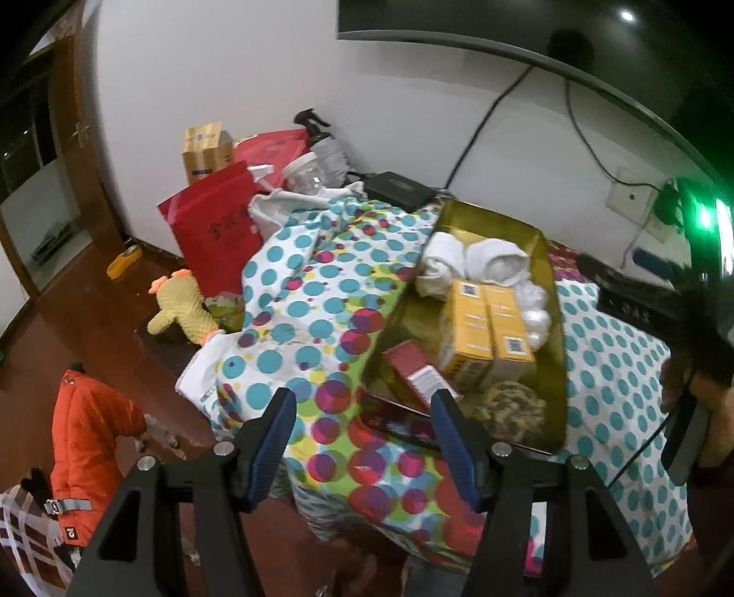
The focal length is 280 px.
Query: Depth estimate for the gold metal tray located at (553, 321), please.
Result: 23.2 centimetres
Query: Is the red bag located at (220, 225) nearer the camera than the spray bottle located at (325, 147), or is it the reverse?
Result: The red bag
Query: Check: point (215, 528) nearer than 2 centimetres to camera? (yes/no)
Result: No
